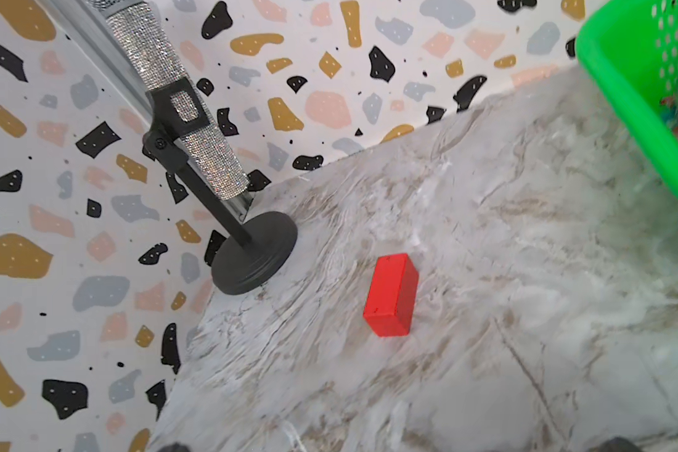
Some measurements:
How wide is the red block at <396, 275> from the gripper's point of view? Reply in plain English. Somewhere near 1.4 inches.
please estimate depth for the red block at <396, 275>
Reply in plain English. That's 13.1 inches.
